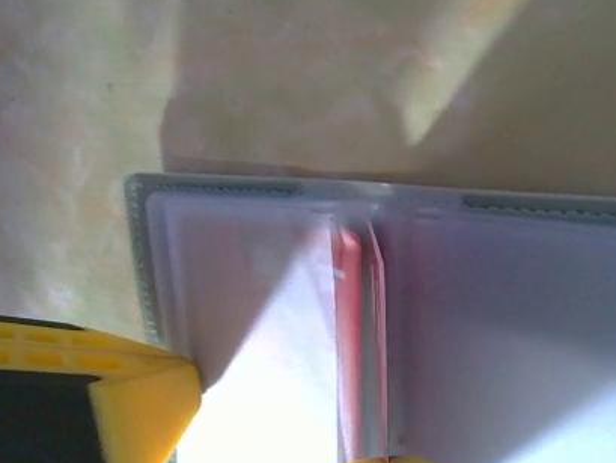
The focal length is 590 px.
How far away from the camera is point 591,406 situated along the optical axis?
0.11 meters

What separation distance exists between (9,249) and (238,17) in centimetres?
13.9

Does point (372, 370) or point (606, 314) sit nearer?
point (606, 314)

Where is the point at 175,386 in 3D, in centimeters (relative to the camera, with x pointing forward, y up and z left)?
(15.9, -4.1, 3.5)

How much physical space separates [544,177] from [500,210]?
0.43 inches

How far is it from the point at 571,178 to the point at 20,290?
0.675 feet

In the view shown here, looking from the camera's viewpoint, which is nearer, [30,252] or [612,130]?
[612,130]

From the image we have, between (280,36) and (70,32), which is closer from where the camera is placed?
(280,36)

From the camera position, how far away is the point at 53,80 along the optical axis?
19.7 cm

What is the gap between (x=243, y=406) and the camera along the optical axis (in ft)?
0.54

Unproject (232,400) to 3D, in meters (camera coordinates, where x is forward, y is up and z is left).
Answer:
(0.166, -0.047, 0.021)

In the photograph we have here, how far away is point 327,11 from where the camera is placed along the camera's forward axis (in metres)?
0.14

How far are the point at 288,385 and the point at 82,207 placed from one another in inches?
3.82

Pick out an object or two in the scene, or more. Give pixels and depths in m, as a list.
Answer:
- red card (350, 334): 0.137 m

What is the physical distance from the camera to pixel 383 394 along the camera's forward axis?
0.448ft

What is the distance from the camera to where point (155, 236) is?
0.559 ft

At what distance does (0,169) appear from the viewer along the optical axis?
8.88 inches

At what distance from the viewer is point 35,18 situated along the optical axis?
0.20m
